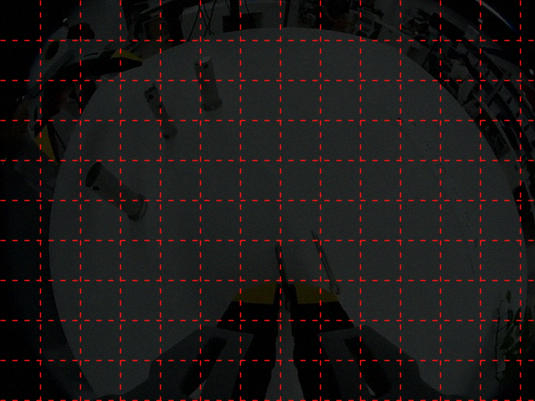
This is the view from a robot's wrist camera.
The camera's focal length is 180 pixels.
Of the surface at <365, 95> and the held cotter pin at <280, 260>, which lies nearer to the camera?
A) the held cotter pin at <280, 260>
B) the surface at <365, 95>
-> A
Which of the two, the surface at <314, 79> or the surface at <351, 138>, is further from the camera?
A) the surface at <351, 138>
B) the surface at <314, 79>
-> B
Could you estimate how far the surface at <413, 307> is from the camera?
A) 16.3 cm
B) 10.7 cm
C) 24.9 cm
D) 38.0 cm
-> B
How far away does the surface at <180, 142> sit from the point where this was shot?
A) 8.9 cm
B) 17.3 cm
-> B
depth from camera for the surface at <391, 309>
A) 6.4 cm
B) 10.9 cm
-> B
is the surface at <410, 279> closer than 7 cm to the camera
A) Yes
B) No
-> B
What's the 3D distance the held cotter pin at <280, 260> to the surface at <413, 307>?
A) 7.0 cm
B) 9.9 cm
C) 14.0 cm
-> C
